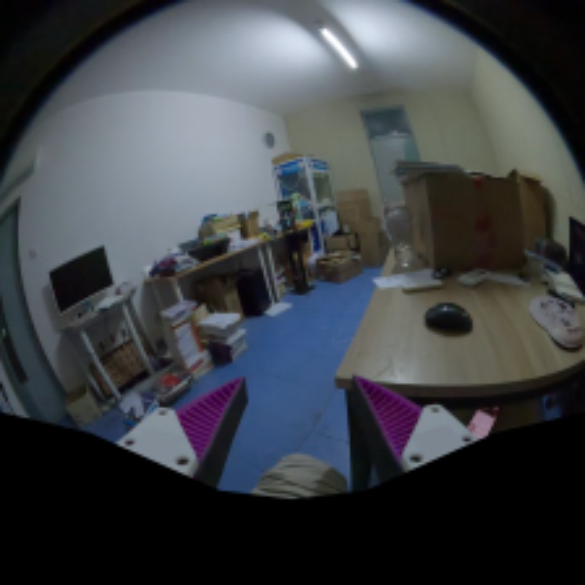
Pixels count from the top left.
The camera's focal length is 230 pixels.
Is it the spot at pixel 377,343 or the spot at pixel 330,306 that's farther from the camera?
A) the spot at pixel 330,306
B) the spot at pixel 377,343

A) the spot at pixel 330,306

Is it the spot at pixel 197,220 or the spot at pixel 97,293 that's farther from the camera?
A) the spot at pixel 197,220
B) the spot at pixel 97,293

A) the spot at pixel 197,220

Is it the spot at pixel 236,306 or the spot at pixel 139,369 that's farther from the camera?
A) the spot at pixel 236,306
B) the spot at pixel 139,369

A) the spot at pixel 236,306

What's the camera depth reading for the spot at pixel 238,346?
A) 277cm
B) 173cm

B) 173cm

